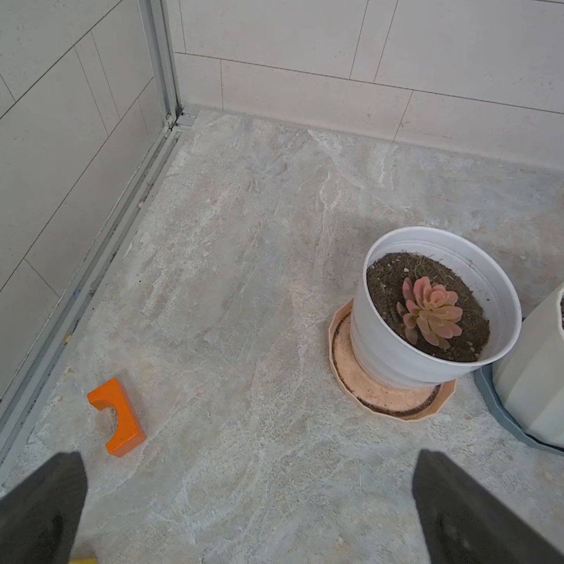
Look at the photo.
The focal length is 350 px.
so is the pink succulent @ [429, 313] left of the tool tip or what No
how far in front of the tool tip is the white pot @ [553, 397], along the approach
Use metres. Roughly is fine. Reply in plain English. Measured along the approach axis, the fingertips are short of the white pot @ [553, 397] by 0.15 m.
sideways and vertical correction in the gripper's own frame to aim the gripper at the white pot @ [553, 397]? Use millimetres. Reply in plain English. In the gripper frame, pointing the fingers straight at the white pot @ [553, 397] calls for a shift of 250 mm right and 137 mm down.
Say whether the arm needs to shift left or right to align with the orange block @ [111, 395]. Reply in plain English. To reach the orange block @ [111, 395], the hand has to go left.
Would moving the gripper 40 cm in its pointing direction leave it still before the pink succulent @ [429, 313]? No
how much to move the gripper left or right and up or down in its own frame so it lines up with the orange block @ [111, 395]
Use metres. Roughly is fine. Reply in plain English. To center the orange block @ [111, 395] on the tool axis, the gripper moves 0.13 m left and 0.17 m down.
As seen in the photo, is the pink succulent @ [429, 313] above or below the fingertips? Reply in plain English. The pink succulent @ [429, 313] appears above the fingertips in the photo.
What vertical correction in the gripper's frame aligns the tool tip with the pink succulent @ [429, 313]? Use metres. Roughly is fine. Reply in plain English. The TCP, moving up or down in the end effector's frame to center on the pink succulent @ [429, 313], needs to go 0.09 m down.
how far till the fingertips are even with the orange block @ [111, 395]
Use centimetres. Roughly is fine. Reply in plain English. In the pointing direction, the distance still to close between the jaws and the orange block @ [111, 395] is 19 cm.
